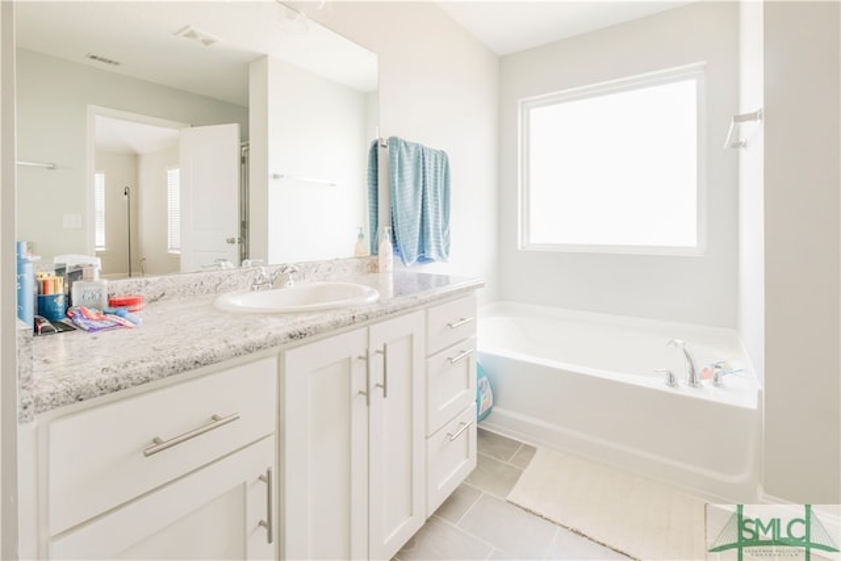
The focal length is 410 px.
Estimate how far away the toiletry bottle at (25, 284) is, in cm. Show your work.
Opposite edges: (25, 242), (26, 324)
True span ≈ 15.1 cm
Span in the image = √((26 - 25)² + (324 - 242)²) = 82 px
Depth = focal length · true span / span in the image = 410 · 15.1 / 82 = 75.5 cm
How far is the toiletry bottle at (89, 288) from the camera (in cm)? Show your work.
Opposite edges: (90, 265), (90, 308)
True span ≈ 11.3 cm
Span in the image = 308 - 265 = 43 px
Depth = focal length · true span / span in the image = 410 · 11.3 / 43 = 107.7 cm
